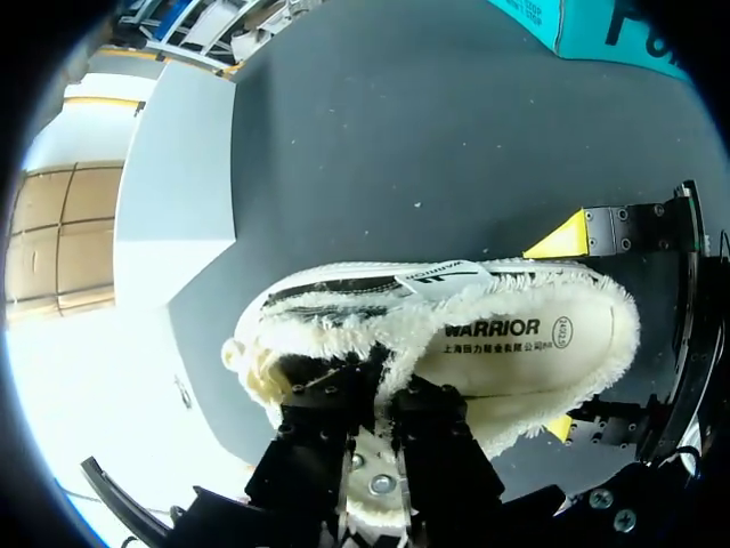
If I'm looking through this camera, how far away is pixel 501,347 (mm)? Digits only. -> 111
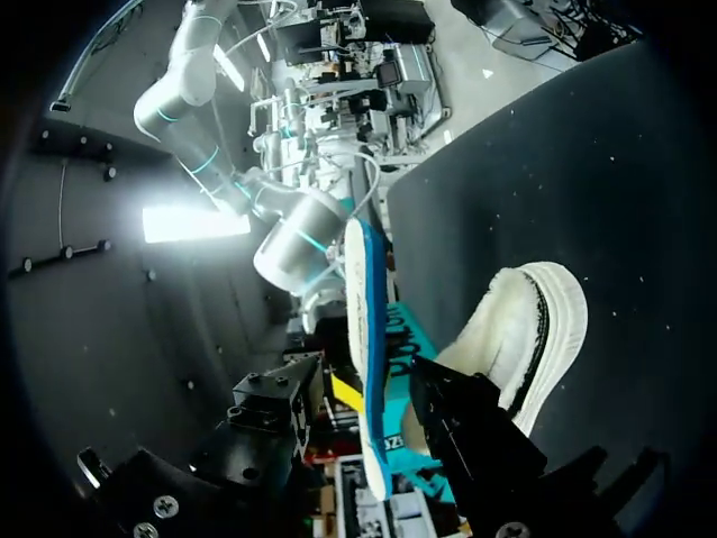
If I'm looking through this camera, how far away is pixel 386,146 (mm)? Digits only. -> 2962
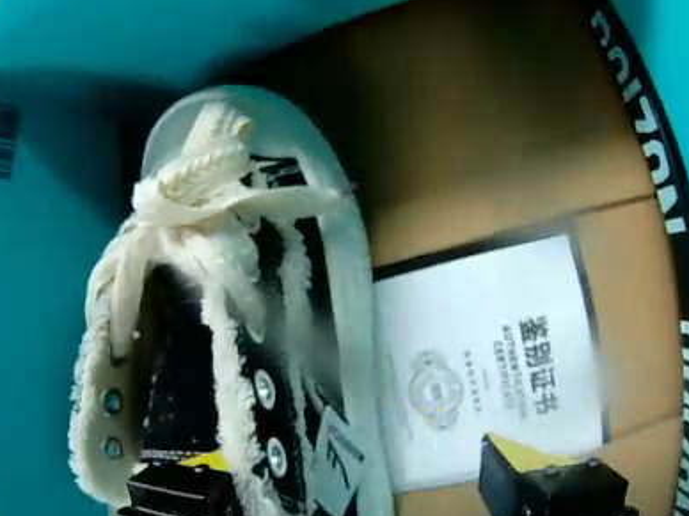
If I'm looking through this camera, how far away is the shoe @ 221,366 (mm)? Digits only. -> 89
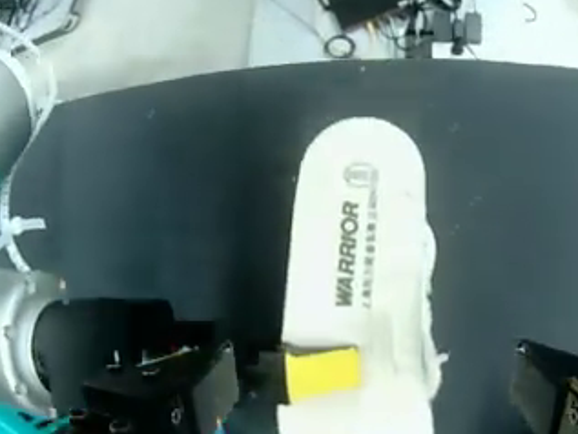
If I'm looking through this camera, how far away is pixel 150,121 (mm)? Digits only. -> 394
